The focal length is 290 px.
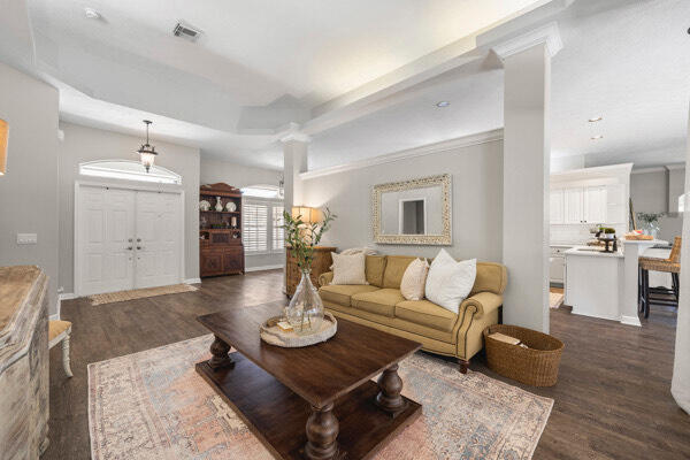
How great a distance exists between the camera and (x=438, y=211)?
350 centimetres

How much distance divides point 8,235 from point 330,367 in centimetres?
426

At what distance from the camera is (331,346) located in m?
1.80

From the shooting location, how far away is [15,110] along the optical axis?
3311 millimetres

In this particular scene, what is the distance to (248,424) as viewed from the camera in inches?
62.8

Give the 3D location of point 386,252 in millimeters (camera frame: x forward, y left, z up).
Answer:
(4105, -600, -321)

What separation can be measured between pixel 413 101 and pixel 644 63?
2467 millimetres

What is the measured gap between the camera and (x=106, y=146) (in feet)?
17.2

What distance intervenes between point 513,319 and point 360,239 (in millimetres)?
2294

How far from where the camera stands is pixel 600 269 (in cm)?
381

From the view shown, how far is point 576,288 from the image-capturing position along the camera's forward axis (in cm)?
400

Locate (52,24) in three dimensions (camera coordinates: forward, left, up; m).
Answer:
(3.19, 3.25, 2.28)

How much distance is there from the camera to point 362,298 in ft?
10.2

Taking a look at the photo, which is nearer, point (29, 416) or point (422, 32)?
point (29, 416)

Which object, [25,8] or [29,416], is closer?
[29,416]

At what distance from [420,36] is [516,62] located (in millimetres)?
1075

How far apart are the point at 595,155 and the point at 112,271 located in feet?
34.7

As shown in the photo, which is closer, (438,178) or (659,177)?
(438,178)

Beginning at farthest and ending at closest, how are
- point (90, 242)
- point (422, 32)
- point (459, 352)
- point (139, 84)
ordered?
1. point (90, 242)
2. point (139, 84)
3. point (422, 32)
4. point (459, 352)

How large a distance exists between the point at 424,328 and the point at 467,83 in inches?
118

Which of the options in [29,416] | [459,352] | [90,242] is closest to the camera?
[29,416]

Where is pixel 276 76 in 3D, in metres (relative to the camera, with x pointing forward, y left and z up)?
(4.06, 0.97, 2.17)

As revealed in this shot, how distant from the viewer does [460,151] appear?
3.29m
